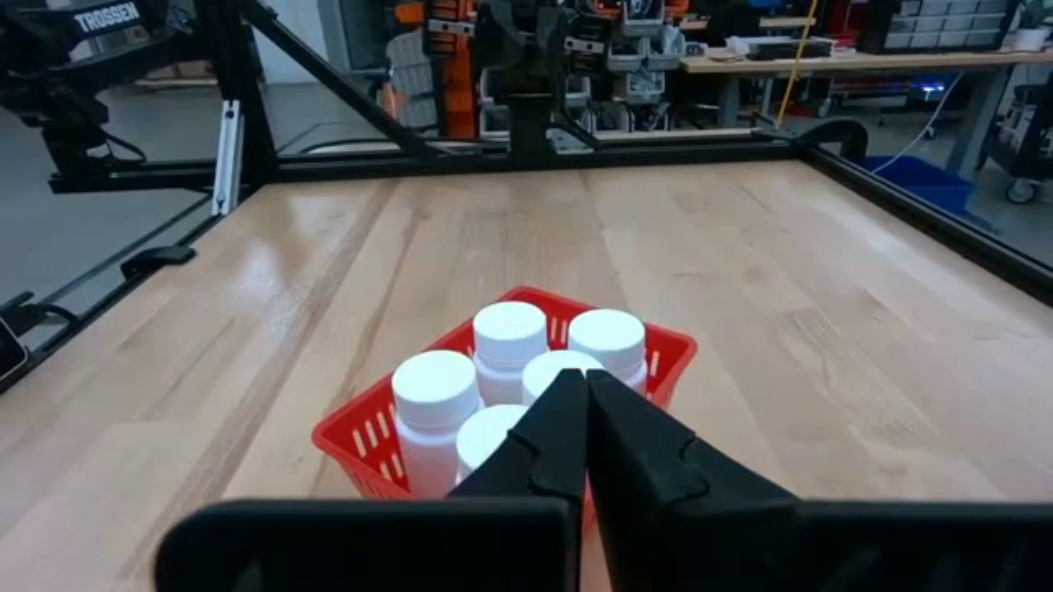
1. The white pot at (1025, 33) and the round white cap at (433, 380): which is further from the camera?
the white pot
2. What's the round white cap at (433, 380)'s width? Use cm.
3.4 cm
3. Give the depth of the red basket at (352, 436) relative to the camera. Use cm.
23.5 cm
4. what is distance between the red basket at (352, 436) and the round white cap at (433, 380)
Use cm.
4.8 cm
